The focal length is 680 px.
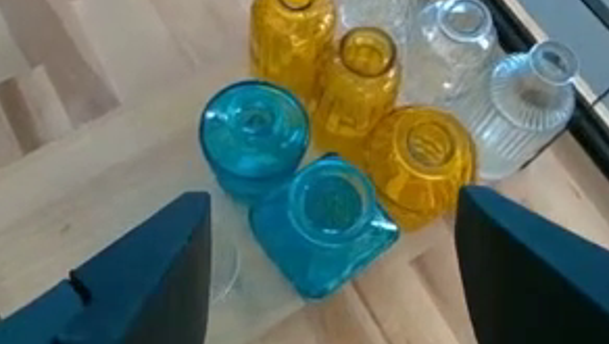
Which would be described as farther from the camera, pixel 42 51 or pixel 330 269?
pixel 42 51

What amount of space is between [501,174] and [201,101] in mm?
230

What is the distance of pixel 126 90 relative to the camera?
56.1cm

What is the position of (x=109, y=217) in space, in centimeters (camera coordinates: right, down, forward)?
(-13.8, 3.2, 47.8)

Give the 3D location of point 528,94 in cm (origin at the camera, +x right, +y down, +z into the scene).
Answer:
(13.9, -4.9, 42.8)

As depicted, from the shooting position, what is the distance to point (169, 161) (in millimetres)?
496

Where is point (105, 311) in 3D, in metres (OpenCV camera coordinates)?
(-0.020, 0.014, 0.067)

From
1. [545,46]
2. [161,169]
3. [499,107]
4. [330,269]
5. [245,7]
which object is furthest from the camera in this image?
[245,7]

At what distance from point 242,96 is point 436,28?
14.1cm

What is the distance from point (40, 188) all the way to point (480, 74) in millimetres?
318

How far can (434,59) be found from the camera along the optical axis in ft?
1.51

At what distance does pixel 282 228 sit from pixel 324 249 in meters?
0.03

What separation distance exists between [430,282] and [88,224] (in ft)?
0.85

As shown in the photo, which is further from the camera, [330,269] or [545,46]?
[545,46]

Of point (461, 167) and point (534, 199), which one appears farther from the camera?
point (534, 199)

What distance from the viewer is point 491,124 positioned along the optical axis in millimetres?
448

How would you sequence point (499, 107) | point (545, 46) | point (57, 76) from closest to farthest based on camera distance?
point (545, 46)
point (499, 107)
point (57, 76)

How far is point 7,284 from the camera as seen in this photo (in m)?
0.46

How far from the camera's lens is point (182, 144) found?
502 millimetres

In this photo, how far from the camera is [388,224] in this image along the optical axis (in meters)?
0.39

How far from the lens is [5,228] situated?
18.42 inches

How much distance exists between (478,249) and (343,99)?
338mm

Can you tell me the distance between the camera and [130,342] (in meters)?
0.07
